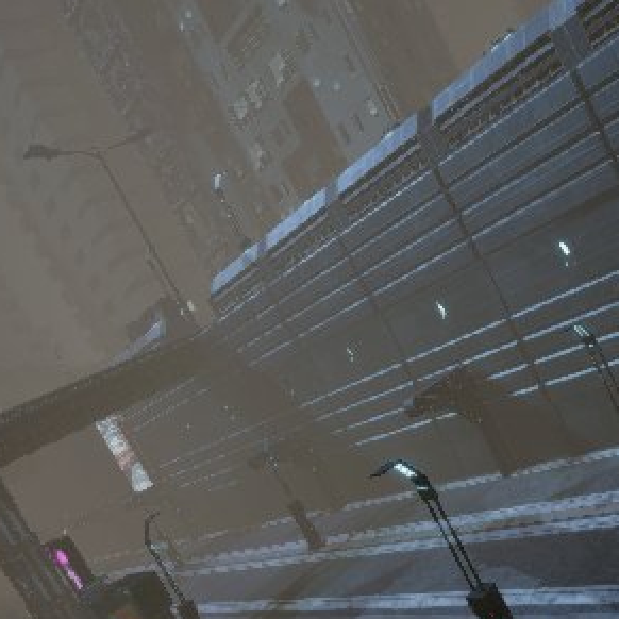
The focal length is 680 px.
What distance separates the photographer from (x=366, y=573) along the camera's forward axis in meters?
24.0

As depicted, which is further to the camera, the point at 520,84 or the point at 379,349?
the point at 379,349

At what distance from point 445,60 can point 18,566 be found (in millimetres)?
40100

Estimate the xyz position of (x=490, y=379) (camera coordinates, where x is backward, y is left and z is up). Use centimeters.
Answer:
(-2599, -717, -281)

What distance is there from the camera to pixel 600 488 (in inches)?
794

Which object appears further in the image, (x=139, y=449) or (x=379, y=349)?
(x=139, y=449)

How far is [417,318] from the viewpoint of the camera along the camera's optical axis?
91.9 ft

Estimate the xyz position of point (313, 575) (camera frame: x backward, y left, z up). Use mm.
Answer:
(-27111, -191, -11013)

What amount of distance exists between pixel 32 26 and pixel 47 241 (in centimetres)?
2129

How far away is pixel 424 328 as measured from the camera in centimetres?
2794

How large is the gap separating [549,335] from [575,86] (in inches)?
319

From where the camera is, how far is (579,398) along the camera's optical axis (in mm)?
23522

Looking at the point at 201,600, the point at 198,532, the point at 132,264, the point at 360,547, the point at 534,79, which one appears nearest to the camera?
the point at 534,79

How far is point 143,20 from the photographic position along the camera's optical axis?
189ft

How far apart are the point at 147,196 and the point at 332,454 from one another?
49.0m

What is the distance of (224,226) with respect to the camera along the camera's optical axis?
55461mm

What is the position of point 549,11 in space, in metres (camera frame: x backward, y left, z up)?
(-21.21, -7.39, 8.89)

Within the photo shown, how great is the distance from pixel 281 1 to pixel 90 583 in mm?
36376

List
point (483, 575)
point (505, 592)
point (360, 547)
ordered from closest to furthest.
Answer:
1. point (505, 592)
2. point (483, 575)
3. point (360, 547)

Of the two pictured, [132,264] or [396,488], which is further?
[132,264]

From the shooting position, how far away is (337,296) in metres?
30.8

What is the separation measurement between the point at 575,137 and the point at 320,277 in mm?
13468

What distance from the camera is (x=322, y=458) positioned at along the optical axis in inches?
1410
